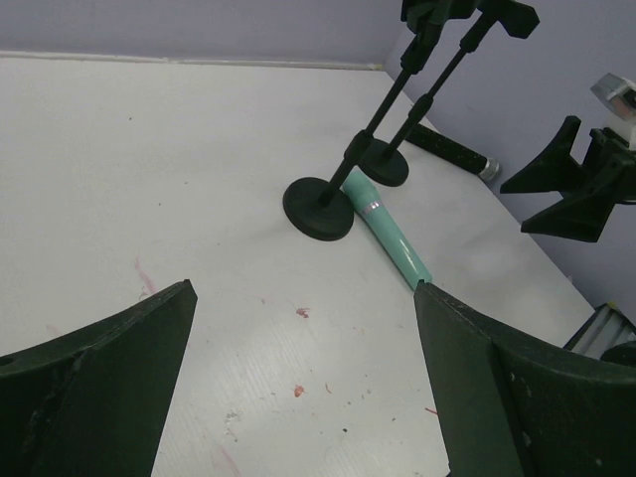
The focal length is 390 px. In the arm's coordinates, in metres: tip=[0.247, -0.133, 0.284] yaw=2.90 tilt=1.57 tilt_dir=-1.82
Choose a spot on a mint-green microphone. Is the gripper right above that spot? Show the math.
Mint-green microphone: pixel (365, 199)
Spot straight below the gripper: (192, 444)
Gap right in the picture ~ 0.179 m
Gap up in the picture ~ 0.340 m
Picture right, in the arm's axes = (cos(yaw), sin(yaw)) = (cos(2.90), sin(2.90)) = (-0.971, 0.239)
Picture up, in the arm's axes = (-sin(yaw), cos(yaw)) = (-0.239, -0.971)
Move = gap right * picture right + gap up * picture up = 0.179 * (-0.971, 0.239) + 0.340 * (-0.239, -0.971) = (-0.255, -0.287) m
Goal = tip + move = (0.247, -0.133) + (-0.255, -0.287) = (-0.008, -0.420) m
Length of the move = sqrt((-0.255)**2 + (-0.287)**2) = 0.384 m
Lined up (within 0.02 m)? 0.384 >= 0.02, so no
